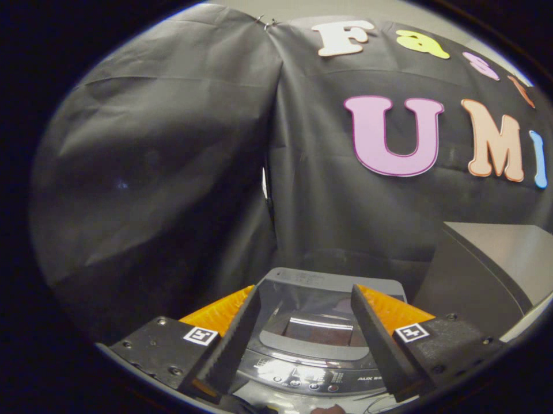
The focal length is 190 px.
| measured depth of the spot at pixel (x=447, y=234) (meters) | 0.24 |
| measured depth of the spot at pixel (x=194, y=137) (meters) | 0.31 |
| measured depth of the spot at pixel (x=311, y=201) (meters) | 0.59 |
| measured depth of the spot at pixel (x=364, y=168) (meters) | 0.51 |
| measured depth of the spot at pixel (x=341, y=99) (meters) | 0.49 |
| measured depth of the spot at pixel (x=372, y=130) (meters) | 0.47 |
